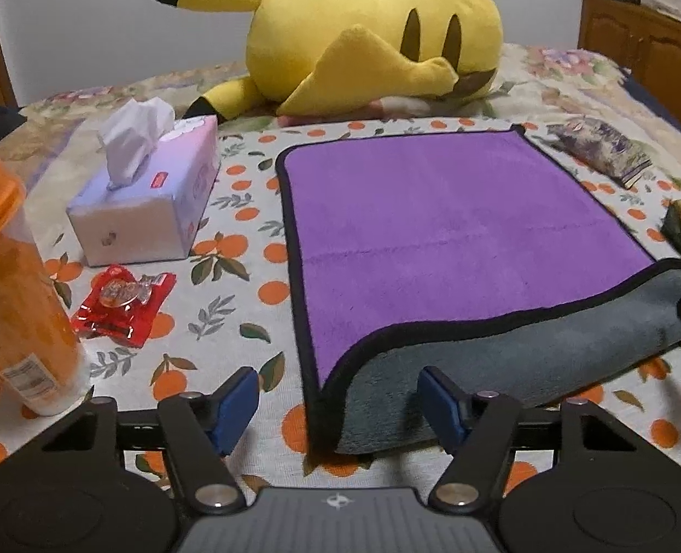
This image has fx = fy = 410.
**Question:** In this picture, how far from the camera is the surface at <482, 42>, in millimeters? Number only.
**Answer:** 495

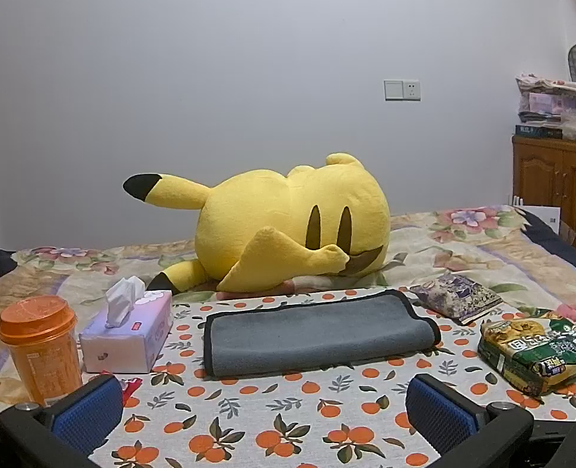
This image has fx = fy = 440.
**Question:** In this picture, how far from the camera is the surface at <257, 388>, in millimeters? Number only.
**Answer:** 483

